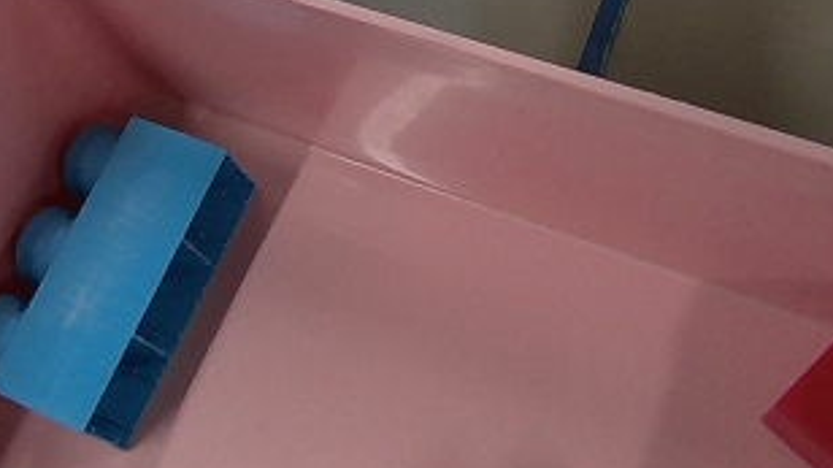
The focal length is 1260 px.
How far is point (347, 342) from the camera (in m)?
0.390
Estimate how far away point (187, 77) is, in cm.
41.9
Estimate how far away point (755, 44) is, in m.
0.403
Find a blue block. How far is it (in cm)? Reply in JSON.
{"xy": [123, 266], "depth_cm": 38.4}
